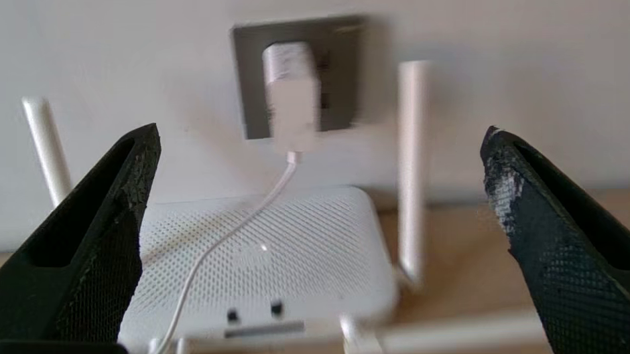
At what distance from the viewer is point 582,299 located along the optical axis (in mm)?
79

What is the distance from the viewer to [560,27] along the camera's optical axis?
296mm

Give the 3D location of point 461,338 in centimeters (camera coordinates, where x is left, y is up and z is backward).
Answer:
(-9.5, -10.6, -29.5)

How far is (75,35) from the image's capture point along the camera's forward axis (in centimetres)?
25.6

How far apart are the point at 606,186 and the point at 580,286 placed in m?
0.385

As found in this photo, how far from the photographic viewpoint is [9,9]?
0.237m

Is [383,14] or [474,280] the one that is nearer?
[383,14]

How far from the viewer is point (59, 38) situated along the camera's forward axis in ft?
0.837

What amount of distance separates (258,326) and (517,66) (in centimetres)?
24.6

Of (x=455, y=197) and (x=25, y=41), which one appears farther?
(x=455, y=197)

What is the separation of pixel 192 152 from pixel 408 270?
182 millimetres

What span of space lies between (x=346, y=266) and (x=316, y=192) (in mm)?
72

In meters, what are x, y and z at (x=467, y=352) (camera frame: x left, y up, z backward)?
(-0.099, -0.115, -0.295)

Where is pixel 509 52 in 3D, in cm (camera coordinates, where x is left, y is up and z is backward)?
(-13.0, 8.4, -29.8)

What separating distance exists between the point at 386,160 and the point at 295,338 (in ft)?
0.496

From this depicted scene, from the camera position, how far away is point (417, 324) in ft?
1.011

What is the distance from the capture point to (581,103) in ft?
1.114

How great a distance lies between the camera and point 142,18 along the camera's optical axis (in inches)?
10.06

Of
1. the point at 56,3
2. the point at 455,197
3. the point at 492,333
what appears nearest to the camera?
the point at 56,3

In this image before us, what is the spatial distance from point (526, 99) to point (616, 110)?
0.082 m

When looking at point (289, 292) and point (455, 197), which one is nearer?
point (289, 292)

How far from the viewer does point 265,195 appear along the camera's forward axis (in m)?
0.353

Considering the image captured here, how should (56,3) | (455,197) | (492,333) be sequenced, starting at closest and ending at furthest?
1. (56,3)
2. (492,333)
3. (455,197)
